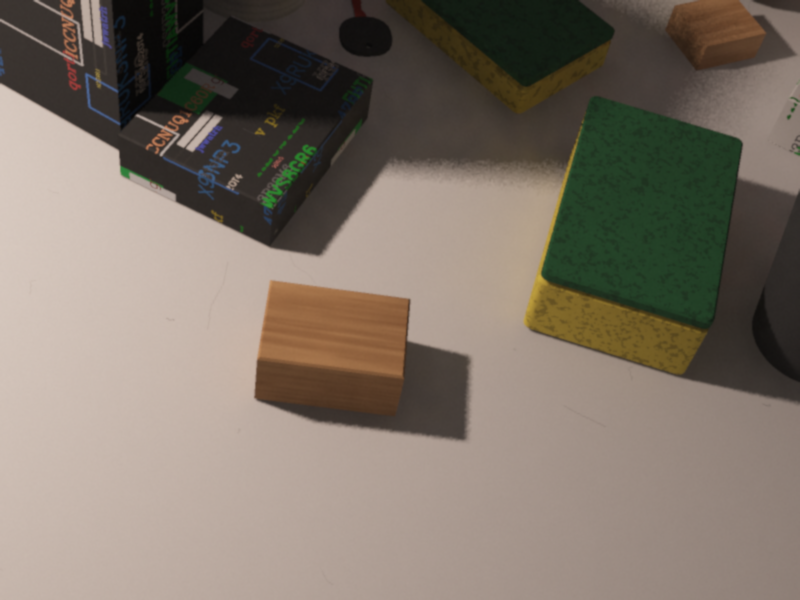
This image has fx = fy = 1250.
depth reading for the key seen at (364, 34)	62.3 cm
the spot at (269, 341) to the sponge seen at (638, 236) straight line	16.0 cm
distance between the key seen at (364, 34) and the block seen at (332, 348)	21.1 cm
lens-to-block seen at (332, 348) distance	47.7 cm
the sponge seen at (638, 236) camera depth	51.6 cm
